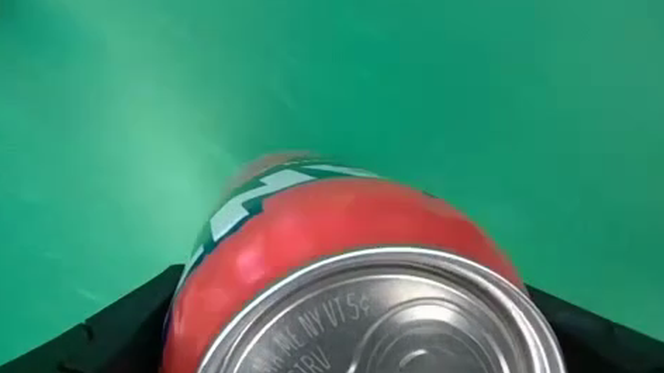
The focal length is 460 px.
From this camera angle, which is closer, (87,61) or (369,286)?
(369,286)

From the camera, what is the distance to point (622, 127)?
0.830 feet

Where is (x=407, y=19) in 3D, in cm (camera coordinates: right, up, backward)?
(3.8, 8.5, -24.1)

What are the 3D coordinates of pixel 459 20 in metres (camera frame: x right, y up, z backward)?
(0.064, 0.085, -0.244)

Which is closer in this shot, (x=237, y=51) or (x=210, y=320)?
(x=210, y=320)

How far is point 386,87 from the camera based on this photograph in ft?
0.794

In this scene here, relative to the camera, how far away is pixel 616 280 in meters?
0.256

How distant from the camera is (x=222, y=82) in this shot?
0.235m

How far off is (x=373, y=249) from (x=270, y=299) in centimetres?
1.5

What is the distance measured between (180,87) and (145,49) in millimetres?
27

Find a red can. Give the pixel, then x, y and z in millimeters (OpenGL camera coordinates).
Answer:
(350,323), at (2, -19, -63)

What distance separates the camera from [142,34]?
0.758 feet

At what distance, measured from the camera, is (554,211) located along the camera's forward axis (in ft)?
0.825

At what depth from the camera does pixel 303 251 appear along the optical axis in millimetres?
64

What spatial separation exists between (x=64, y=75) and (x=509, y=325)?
244mm

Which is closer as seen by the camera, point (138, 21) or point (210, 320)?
point (210, 320)

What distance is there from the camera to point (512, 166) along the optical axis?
0.816 ft

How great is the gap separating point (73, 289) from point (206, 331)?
21.2 centimetres
